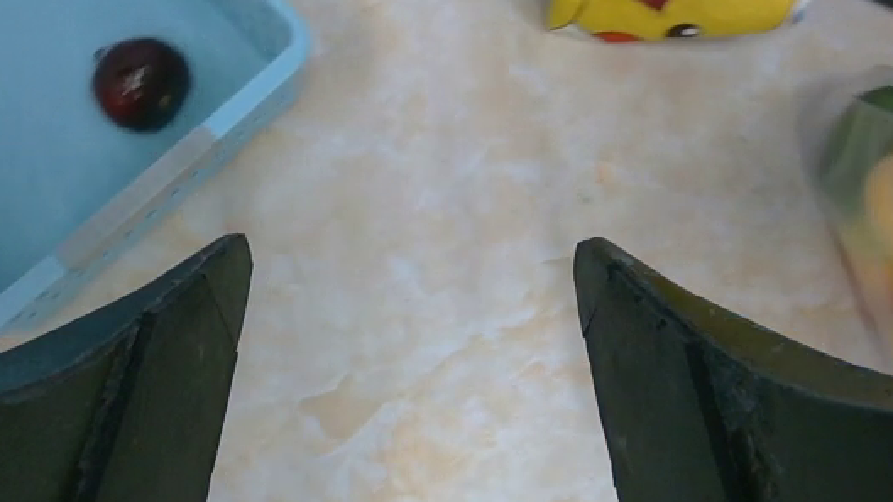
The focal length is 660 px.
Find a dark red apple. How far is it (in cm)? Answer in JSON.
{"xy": [139, 76], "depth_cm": 33.0}
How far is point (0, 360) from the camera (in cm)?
8.2
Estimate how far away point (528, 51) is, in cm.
39.1
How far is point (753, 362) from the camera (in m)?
0.080
